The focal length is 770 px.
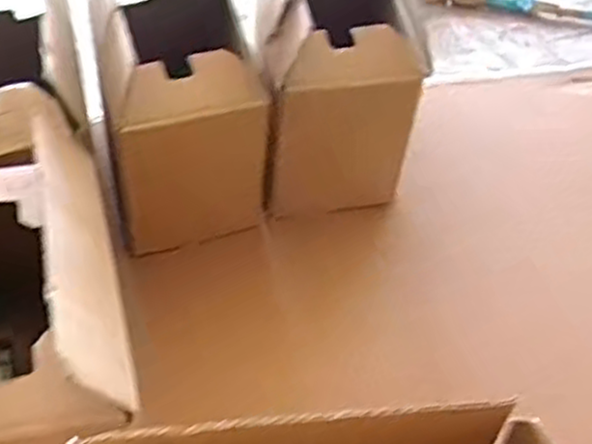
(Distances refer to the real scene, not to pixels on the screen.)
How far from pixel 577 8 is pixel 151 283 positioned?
224.0 cm

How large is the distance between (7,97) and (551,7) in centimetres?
228.0

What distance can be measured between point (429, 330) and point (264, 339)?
0.608 metres

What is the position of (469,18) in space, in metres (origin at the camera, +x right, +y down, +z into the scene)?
(0.558, -0.657, 2.527)

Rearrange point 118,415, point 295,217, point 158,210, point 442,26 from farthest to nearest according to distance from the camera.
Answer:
point 442,26 > point 295,217 > point 158,210 > point 118,415

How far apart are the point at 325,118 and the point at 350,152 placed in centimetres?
4.5

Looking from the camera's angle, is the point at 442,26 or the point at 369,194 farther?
the point at 442,26

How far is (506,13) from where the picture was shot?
2589mm

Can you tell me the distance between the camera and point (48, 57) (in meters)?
0.553

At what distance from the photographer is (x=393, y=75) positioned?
67.5 centimetres

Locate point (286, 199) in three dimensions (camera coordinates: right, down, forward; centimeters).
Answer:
(-1.0, -2.3, 76.5)

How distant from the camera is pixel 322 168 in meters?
0.744

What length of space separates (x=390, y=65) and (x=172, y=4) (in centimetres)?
22.1

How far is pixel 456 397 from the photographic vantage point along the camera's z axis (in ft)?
4.367

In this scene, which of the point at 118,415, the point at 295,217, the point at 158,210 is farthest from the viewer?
the point at 295,217

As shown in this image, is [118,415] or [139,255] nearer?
[118,415]

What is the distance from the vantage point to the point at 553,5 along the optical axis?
2.522 metres

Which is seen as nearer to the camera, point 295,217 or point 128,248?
point 128,248

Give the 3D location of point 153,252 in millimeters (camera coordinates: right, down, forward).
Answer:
(-133, 28, 708)

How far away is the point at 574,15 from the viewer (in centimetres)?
254.2

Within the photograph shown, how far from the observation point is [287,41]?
0.642 meters

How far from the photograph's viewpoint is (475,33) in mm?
2477

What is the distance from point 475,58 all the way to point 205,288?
5.612ft
